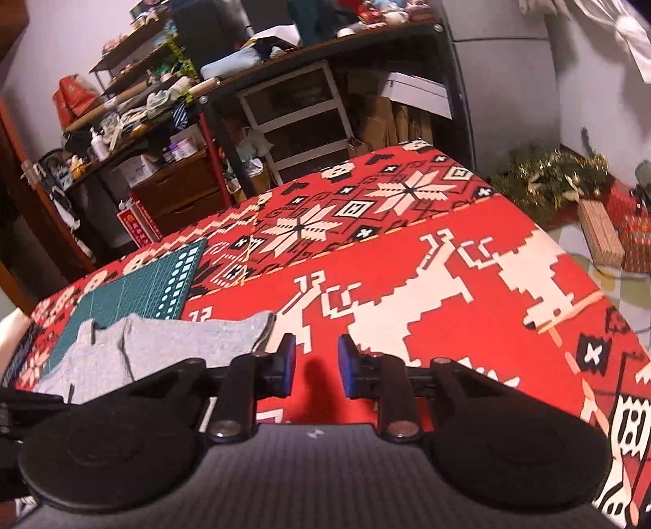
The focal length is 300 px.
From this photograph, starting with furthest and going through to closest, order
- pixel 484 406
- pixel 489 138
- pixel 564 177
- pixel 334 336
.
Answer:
pixel 489 138
pixel 564 177
pixel 334 336
pixel 484 406

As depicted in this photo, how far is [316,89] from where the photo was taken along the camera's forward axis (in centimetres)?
126.9

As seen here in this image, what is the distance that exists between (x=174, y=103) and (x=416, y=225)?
134.2cm

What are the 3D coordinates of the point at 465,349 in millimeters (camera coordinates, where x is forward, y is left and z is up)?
(156, -88, -48)

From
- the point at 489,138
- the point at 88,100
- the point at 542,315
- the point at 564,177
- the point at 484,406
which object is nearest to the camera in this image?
the point at 484,406

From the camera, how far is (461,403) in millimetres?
60

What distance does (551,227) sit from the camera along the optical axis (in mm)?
833

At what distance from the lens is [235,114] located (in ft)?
4.351

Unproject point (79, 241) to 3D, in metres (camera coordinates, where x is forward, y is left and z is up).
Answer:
(1.421, 1.422, 0.152)

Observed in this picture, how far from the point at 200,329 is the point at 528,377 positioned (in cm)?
24.9

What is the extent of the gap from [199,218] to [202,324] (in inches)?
52.29

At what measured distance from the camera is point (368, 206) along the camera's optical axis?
319mm

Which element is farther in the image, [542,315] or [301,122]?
[301,122]

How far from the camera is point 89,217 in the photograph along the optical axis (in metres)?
1.803

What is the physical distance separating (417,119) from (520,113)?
0.473 meters

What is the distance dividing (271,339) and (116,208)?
2205 millimetres

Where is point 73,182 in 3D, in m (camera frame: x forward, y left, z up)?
(1.358, 1.465, 0.513)

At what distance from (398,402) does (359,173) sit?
0.367 metres

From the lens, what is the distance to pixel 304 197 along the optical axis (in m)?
0.395

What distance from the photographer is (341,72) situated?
120.2cm

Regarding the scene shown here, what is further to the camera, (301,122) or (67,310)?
(301,122)

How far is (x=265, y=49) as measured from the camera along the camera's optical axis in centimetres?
94.7

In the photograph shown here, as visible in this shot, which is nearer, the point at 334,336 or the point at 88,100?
the point at 334,336
